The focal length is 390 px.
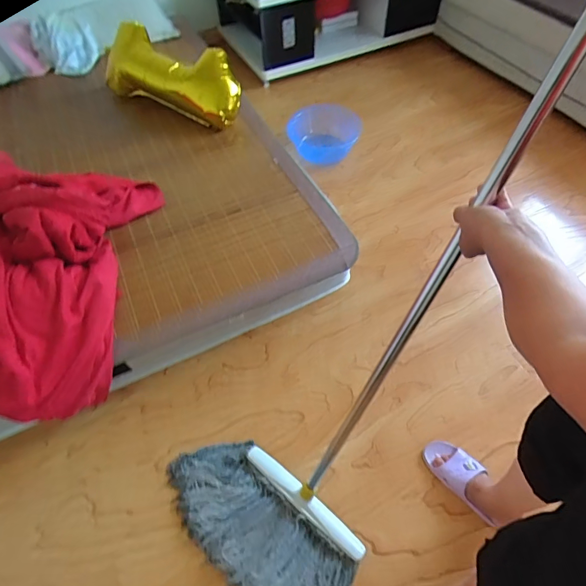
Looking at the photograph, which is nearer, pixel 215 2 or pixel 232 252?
pixel 232 252

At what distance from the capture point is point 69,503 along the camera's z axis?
0.985 meters

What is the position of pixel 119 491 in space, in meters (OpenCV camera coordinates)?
(-0.446, 0.510, 1.000)

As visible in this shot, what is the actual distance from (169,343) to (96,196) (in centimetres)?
50.6

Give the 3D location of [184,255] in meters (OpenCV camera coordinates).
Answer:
(-0.317, -0.110, 1.141)

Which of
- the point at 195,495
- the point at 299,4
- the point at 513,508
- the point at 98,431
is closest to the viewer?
the point at 513,508

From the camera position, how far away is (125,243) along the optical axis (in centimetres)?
116.9

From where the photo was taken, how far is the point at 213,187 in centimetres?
129.4

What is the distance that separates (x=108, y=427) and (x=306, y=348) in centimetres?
61.3

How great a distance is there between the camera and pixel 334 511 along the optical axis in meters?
0.975

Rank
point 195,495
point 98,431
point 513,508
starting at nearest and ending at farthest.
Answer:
point 513,508, point 195,495, point 98,431

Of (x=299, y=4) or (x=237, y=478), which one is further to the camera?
(x=299, y=4)

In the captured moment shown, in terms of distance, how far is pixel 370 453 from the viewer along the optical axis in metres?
1.040

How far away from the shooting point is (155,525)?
95.5 cm

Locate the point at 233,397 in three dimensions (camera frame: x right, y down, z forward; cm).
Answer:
(-17.5, 30.6, 114.5)

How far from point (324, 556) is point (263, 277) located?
2.312ft

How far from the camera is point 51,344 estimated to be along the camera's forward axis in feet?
3.165

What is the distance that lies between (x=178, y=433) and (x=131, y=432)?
0.132 meters

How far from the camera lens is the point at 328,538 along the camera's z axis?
2.973 ft

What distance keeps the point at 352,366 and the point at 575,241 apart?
1.051m

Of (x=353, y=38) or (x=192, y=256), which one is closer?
(x=192, y=256)

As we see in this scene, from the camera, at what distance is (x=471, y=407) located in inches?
43.70

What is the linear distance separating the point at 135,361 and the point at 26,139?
3.298 ft
